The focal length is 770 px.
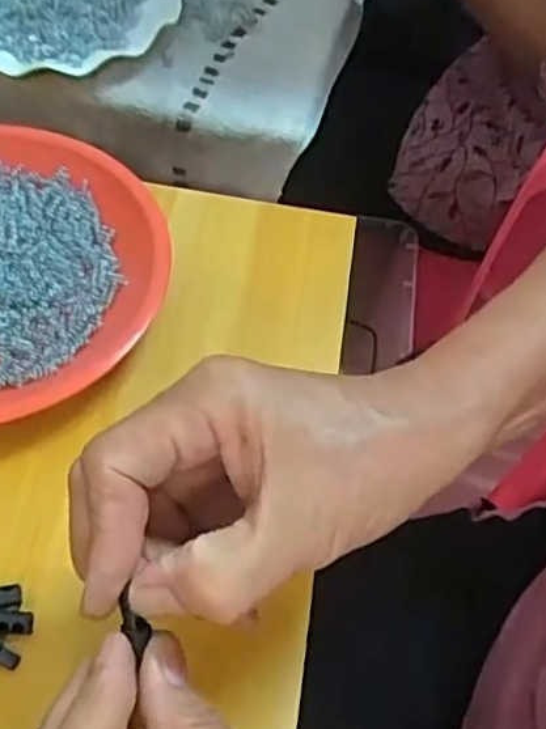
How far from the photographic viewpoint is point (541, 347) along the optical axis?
284 mm

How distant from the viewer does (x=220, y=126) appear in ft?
1.809

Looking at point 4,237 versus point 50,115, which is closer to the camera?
point 4,237

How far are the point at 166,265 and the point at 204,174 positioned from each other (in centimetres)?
21.8

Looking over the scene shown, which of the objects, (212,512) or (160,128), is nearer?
(212,512)

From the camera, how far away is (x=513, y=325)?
28.4cm

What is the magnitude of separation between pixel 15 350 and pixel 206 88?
11.24 inches

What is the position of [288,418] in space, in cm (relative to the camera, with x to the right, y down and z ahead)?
(0.5, 1.6, 22.9)

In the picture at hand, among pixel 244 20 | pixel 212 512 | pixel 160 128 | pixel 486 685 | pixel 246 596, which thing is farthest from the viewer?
pixel 244 20

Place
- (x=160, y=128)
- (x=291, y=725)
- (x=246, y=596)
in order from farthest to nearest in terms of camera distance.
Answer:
(x=160, y=128) > (x=291, y=725) > (x=246, y=596)

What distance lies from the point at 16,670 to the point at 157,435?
0.145m

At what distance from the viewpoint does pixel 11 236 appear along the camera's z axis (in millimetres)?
404

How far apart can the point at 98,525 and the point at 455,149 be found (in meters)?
0.534

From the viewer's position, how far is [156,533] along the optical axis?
251mm

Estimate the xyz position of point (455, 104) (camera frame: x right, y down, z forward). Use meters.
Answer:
(0.155, -0.223, 0.675)

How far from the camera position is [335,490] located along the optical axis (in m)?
0.227

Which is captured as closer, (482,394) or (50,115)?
(482,394)

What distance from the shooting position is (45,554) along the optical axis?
1.053 feet

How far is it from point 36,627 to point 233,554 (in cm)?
13.8

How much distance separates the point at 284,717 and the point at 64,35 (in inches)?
19.12

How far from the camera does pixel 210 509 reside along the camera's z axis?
261 millimetres

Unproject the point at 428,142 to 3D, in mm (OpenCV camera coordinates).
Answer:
(131, -187, 662)

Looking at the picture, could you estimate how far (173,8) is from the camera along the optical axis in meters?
0.587
